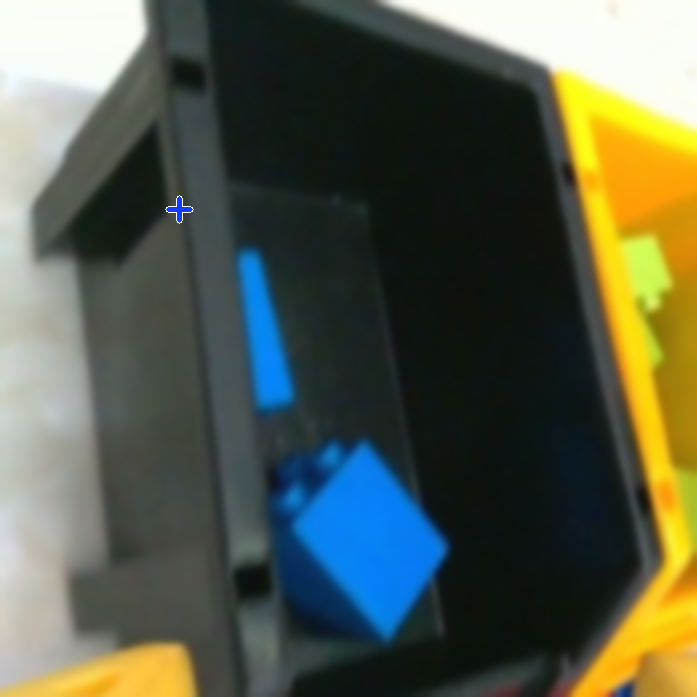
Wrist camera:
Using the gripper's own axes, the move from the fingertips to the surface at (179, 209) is 4.0 cm left, 4.2 cm up and 6.4 cm forward.
